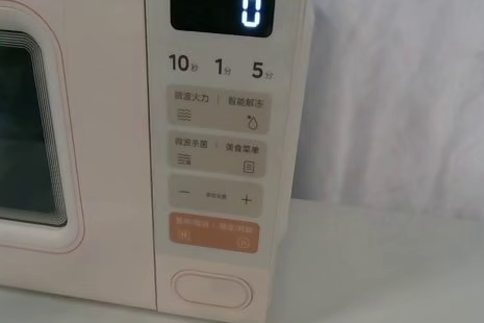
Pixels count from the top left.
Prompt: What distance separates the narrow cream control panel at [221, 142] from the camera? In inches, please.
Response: 9.1 inches

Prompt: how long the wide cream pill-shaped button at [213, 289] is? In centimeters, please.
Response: 5.6 centimeters

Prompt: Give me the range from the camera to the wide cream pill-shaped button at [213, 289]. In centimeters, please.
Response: 28.2 centimeters

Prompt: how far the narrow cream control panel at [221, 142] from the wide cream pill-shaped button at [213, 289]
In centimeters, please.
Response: 10.5 centimeters

